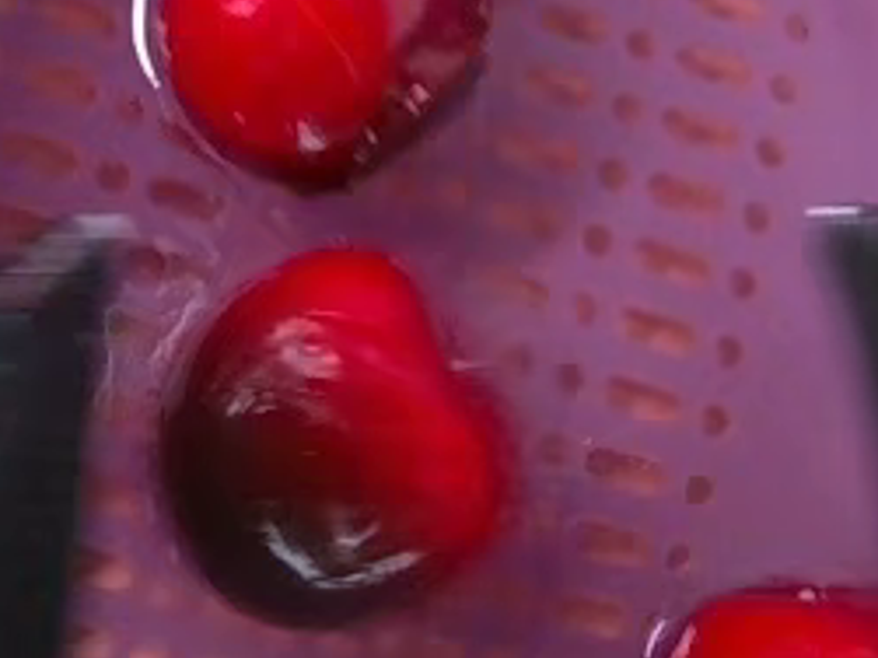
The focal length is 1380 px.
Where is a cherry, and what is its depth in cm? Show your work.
Position in the image: (334, 463)
Edge pixels: (225, 306), (421, 596)
Size in pixels = √((421 - 225)² + (596 - 306)²) = 350 px
Actual size ≈ 3.2 cm
Distance = focal length · actual size / size in pixels = 1380 · 3.2 / 350 = 12.6 cm
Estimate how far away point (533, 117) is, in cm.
14.6
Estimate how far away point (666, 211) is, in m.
0.146
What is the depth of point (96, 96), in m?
0.143
